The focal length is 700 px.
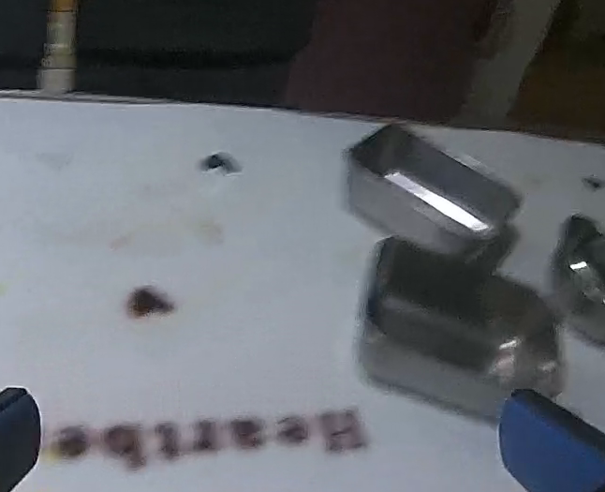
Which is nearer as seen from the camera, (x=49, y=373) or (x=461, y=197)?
(x=49, y=373)

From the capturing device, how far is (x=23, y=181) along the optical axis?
1.600ft

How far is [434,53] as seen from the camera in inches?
85.50

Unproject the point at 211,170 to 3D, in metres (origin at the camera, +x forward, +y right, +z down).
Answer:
(0.560, -0.073, -0.061)

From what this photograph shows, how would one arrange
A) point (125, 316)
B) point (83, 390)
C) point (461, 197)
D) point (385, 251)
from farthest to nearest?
point (461, 197)
point (385, 251)
point (125, 316)
point (83, 390)

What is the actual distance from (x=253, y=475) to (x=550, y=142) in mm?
569

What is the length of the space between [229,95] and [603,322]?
0.775 m

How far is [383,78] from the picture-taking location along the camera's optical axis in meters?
2.117

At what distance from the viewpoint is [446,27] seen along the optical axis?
83.87 inches

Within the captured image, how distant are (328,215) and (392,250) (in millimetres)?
96

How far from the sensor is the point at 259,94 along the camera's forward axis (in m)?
1.146

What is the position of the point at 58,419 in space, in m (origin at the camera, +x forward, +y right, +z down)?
(0.351, -0.129, 0.093)

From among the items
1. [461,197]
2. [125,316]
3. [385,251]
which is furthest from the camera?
[461,197]

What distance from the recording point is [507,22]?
236.6 centimetres

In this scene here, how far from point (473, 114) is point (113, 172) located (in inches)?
87.66

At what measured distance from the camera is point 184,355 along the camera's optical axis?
16.17 inches

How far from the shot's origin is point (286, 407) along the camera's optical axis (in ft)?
1.319

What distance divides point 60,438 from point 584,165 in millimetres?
642

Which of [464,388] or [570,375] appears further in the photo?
[570,375]

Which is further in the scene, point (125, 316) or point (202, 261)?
point (202, 261)

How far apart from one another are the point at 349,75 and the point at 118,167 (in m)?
1.619

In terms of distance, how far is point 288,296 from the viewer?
18.67 inches

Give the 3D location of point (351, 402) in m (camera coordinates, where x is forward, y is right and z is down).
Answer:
(0.417, 0.030, 0.094)
